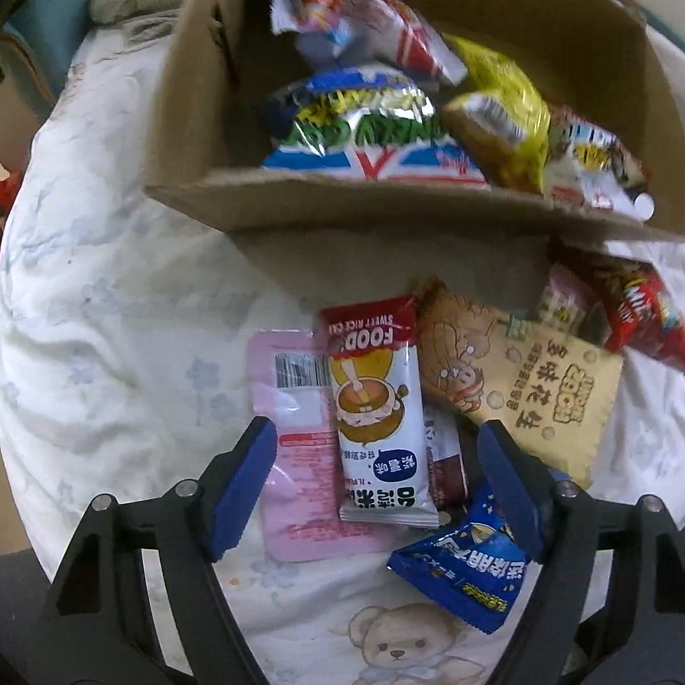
To shift a zoomed-in viewing window from the tan packet at (x=531, y=380) over to the pink packet at (x=295, y=463), would the window move right or left?
[A] left
[B] right
Answer: A
In a left-right flipped copy of this picture, which side would the blue packet at (x=461, y=574) be on relative to the pink packet at (x=295, y=463), left or right?
[A] left
[B] right
Answer: A
